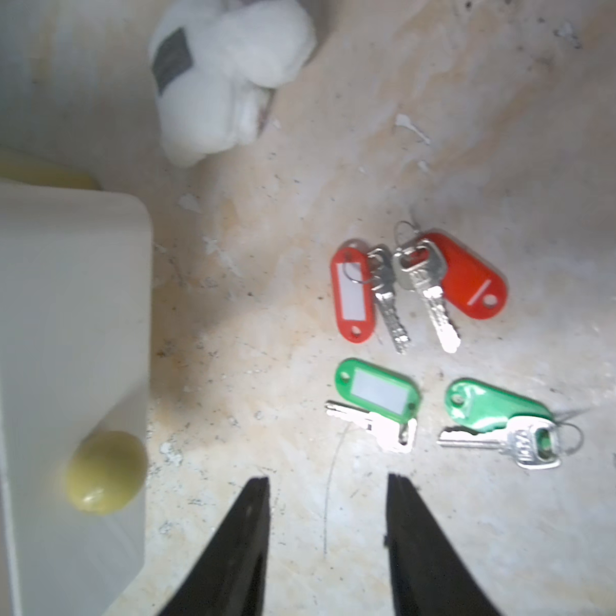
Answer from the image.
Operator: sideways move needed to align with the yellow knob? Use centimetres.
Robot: 8.1 to the left
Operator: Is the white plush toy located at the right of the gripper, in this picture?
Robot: No.
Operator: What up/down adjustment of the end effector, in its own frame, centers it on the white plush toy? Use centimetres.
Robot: 11.2 up
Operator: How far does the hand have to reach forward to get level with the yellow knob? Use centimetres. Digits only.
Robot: 2.9
